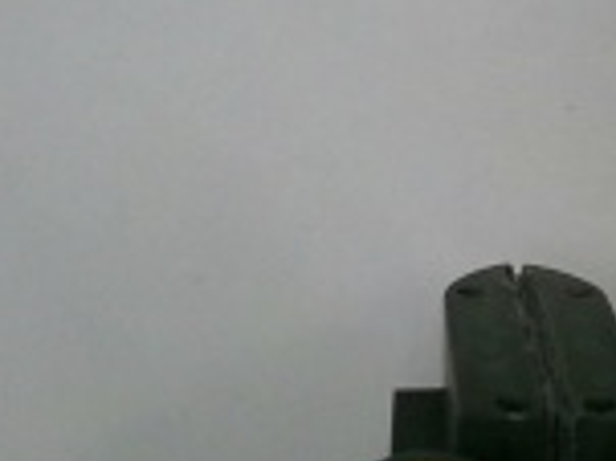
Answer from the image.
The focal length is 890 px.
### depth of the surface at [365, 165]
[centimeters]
Somewhere near 13.0 centimeters.

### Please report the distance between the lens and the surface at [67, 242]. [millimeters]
I'd say 136 millimeters.

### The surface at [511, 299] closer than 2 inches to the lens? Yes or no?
no

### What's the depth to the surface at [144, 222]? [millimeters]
The camera is 134 millimeters from the surface at [144, 222].

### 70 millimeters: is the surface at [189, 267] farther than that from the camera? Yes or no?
yes

